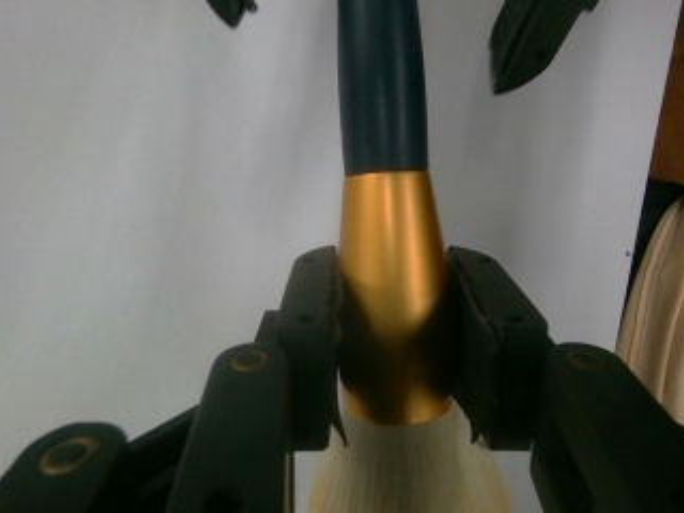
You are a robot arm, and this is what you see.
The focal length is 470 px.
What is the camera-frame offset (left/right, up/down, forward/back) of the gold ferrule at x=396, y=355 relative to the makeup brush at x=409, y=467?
0.2 centimeters left / 1.8 centimeters up / 0.1 centimeters forward.
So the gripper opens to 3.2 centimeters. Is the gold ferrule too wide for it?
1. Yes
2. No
2. No
